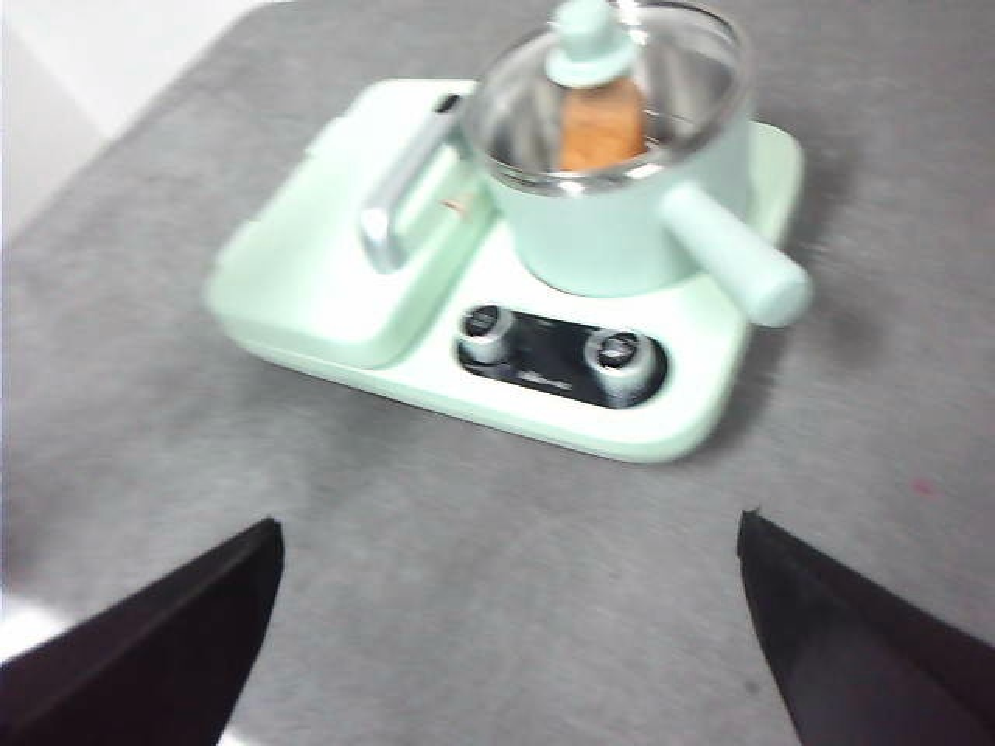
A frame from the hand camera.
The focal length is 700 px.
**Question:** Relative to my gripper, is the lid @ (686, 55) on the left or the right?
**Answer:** right

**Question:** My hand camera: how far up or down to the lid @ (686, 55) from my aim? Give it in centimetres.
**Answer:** up by 9.5

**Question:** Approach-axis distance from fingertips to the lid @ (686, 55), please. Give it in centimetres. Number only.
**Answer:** 33.8

